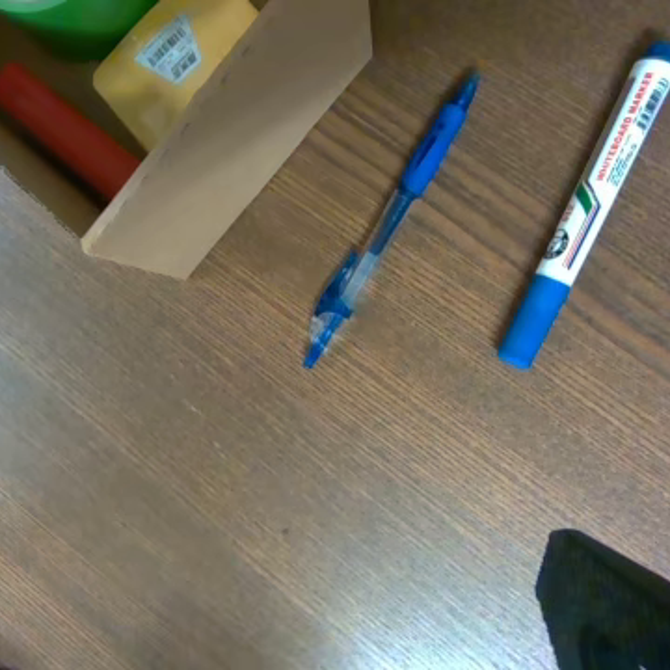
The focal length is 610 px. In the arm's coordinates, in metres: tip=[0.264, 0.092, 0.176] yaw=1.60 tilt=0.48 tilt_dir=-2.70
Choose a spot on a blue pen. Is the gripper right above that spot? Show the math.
Blue pen: at (337, 304)
Where the gripper would land: (340, 413)
Offset right in the picture ≈ -0.001 m
Offset up in the picture ≈ 0.049 m
Picture right, in the arm's axes = (cos(yaw), sin(yaw)) = (cos(1.60), sin(1.60)) = (-0.029, 1.000)
Picture up, in the arm's axes = (-sin(yaw), cos(yaw)) = (-1.000, -0.029)
Move = offset right × picture right + offset up × picture up = -0.001 × (-0.029, 1.000) + 0.049 × (-1.000, -0.029) = (-0.049, -0.002) m
Goal = tip + move = (0.264, 0.092) + (-0.049, -0.002) = (0.215, 0.090) m
Length of the move = √((-0.049)² + (-0.002)²) = 0.049 m
Lined up (within 0.02 m)? 0.049 ≥ 0.02, so no
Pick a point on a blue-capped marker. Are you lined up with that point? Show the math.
Blue-capped marker: at (656, 71)
Where the gripper would land: (340, 413)
Offset right in the picture ≈ 0.124 m
Offset up in the picture ≈ 0.139 m
Picture right, in the arm's axes = (cos(yaw), sin(yaw)) = (cos(1.60), sin(1.60)) = (-0.029, 1.000)
Picture up, in the arm's axes = (-sin(yaw), cos(yaw)) = (-1.000, -0.029)
Move = offset right × picture right + offset up × picture up = 0.124 × (-0.029, 1.000) + 0.139 × (-1.000, -0.029) = (-0.143, 0.120) m
Goal = tip + move = (0.264, 0.092) + (-0.143, 0.120) = (0.121, 0.212) m
Length of the move = √((-0.143)² + 0.120²) = 0.187 m
Lined up (within 0.02 m)? 0.187 ≥ 0.02, so no
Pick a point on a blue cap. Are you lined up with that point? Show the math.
Blue cap: at (548, 291)
Where the gripper would land: (340, 413)
Offset right in the picture ≈ 0.085 m
Offset up in the picture ≈ 0.054 m
Picture right, in the arm's axes = (cos(yaw), sin(yaw)) = (cos(1.60), sin(1.60)) = (-0.029, 1.000)
Picture up, in the arm's axes = (-sin(yaw), cos(yaw)) = (-1.000, -0.029)
Move = offset right × picture right + offset up × picture up = 0.085 × (-0.029, 1.000) + 0.054 × (-1.000, -0.029) = (-0.056, 0.083) m
Goal = tip + move = (0.264, 0.092) + (-0.056, 0.083) = (0.208, 0.175) m
Length of the move = √((-0.056)² + 0.083²) = 0.100 m
Lined up (within 0.02 m)? 0.100 ≥ 0.02, so no
